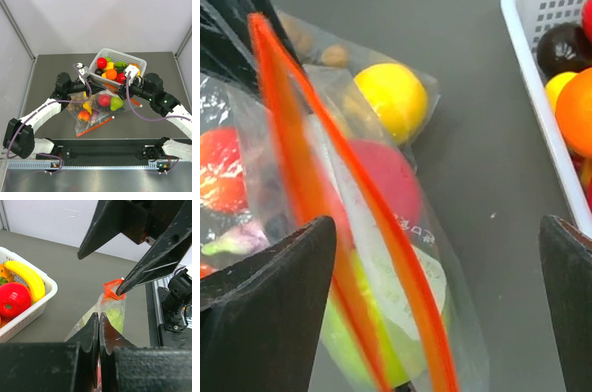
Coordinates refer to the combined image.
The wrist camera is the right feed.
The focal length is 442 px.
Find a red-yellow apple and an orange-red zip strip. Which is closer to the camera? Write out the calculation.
Red-yellow apple: at (216, 166), depth ≈ 36.0 cm
Orange-red zip strip: at (319, 197), depth ≈ 15.6 cm
Comparison: 15.6 < 36.0
Answer: orange-red zip strip
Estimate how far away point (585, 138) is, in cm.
35.0
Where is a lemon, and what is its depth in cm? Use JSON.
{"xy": [392, 96], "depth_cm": 39.7}
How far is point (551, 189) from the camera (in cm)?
45.1
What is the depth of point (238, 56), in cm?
15.1
